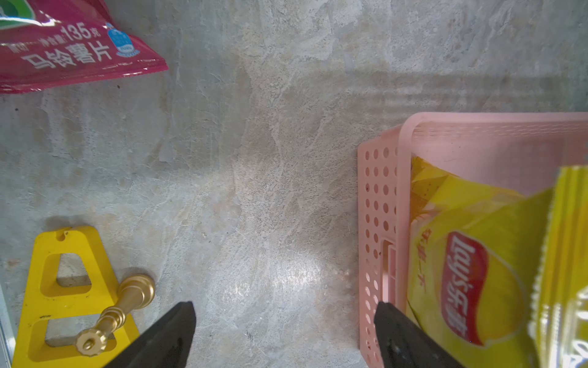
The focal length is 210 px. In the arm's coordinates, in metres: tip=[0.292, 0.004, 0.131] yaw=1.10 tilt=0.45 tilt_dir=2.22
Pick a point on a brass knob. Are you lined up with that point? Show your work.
Brass knob: at (135, 293)
Going straight down, the gripper lands at: (261, 236)
Error right in the image ≈ -0.112 m
Error up in the image ≈ -0.037 m
Image right, in the arm's axes = (cos(yaw), sin(yaw)) = (cos(1.10), sin(1.10)) = (0.454, 0.891)
Image up, in the arm's axes = (-sin(yaw), cos(yaw)) = (-0.891, 0.454)
Move = error right · image right + error up · image up = -0.112 · (0.454, 0.891) + (-0.037) · (-0.891, 0.454) = (-0.018, -0.117) m
Goal = tip + move = (0.292, 0.004) + (-0.018, -0.117) = (0.274, -0.113) m
Distance to move = √((-0.018)² + (-0.117)²) = 0.118 m
Lined up (within 0.02 m)? 0.118 ≥ 0.02, so no
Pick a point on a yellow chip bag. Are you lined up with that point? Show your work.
Yellow chip bag: at (468, 238)
Going straight down, the gripper lands at: (261, 236)
Error right in the image ≈ 0.098 m
Error up in the image ≈ 0.026 m
Image right, in the arm's axes = (cos(yaw), sin(yaw)) = (cos(1.10), sin(1.10)) = (0.454, 0.891)
Image up, in the arm's axes = (-sin(yaw), cos(yaw)) = (-0.891, 0.454)
Move = error right · image right + error up · image up = 0.098 · (0.454, 0.891) + 0.026 · (-0.891, 0.454) = (0.021, 0.099) m
Goal = tip + move = (0.292, 0.004) + (0.021, 0.099) = (0.313, 0.103) m
Distance to move = √(0.021² + 0.099²) = 0.101 m
Lined up (within 0.02 m)? 0.101 ≥ 0.02, so no
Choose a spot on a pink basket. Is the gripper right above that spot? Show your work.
Pink basket: at (501, 150)
Going straight down, the gripper lands at: (261, 236)
Error right in the image ≈ 0.306 m
Error up in the image ≈ 0.089 m
Image right, in the arm's axes = (cos(yaw), sin(yaw)) = (cos(1.10), sin(1.10)) = (0.454, 0.891)
Image up, in the arm's axes = (-sin(yaw), cos(yaw)) = (-0.891, 0.454)
Move = error right · image right + error up · image up = 0.306 · (0.454, 0.891) + 0.089 · (-0.891, 0.454) = (0.060, 0.313) m
Goal = tip + move = (0.292, 0.004) + (0.060, 0.313) = (0.352, 0.317) m
Distance to move = √(0.060² + 0.313²) = 0.319 m
Lined up (within 0.02 m)? 0.319 ≥ 0.02, so no
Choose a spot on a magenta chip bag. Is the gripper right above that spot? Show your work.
Magenta chip bag: at (62, 42)
Going straight down, the gripper lands at: (261, 236)
Error right in the image ≈ -0.122 m
Error up in the image ≈ 0.134 m
Image right, in the arm's axes = (cos(yaw), sin(yaw)) = (cos(1.10), sin(1.10)) = (0.454, 0.891)
Image up, in the arm's axes = (-sin(yaw), cos(yaw)) = (-0.891, 0.454)
Move = error right · image right + error up · image up = -0.122 · (0.454, 0.891) + 0.134 · (-0.891, 0.454) = (-0.175, -0.048) m
Goal = tip + move = (0.292, 0.004) + (-0.175, -0.048) = (0.117, -0.044) m
Distance to move = √((-0.175)² + (-0.048)²) = 0.181 m
Lined up (within 0.02 m)? 0.181 ≥ 0.02, so no
